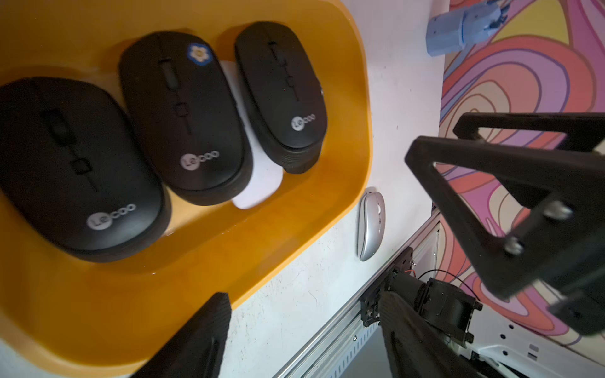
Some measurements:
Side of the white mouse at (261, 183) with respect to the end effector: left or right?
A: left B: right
A

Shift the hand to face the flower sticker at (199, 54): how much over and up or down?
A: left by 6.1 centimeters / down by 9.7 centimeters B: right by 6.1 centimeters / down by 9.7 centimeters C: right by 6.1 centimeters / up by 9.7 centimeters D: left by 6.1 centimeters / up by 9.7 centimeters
D

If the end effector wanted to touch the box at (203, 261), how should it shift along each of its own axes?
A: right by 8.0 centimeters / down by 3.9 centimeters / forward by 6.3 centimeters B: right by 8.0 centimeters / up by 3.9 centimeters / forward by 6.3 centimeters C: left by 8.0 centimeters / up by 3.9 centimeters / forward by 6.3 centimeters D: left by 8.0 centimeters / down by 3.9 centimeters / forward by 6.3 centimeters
D

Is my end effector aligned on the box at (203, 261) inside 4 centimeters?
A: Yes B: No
B

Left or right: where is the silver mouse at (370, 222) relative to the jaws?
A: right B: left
A

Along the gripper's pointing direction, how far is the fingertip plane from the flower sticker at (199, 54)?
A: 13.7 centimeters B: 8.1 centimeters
B

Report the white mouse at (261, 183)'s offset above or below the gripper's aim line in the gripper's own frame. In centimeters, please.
up by 0.7 centimeters

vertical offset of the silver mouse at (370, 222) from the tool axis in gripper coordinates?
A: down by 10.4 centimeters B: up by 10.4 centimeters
A

